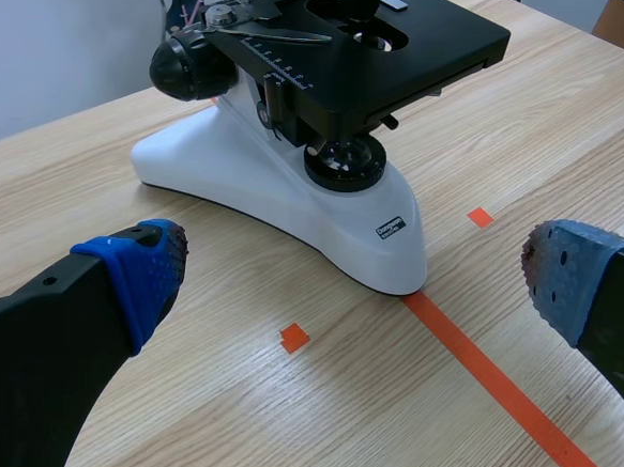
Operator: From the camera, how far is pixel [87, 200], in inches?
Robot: 16.4 in.
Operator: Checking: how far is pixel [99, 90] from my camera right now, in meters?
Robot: 1.318 m.
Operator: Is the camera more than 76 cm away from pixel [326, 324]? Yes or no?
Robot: No.
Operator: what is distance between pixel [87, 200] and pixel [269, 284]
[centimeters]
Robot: 21.0 cm.
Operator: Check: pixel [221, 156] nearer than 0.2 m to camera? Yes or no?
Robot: No.
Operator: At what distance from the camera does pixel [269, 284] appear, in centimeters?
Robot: 35.4 cm.
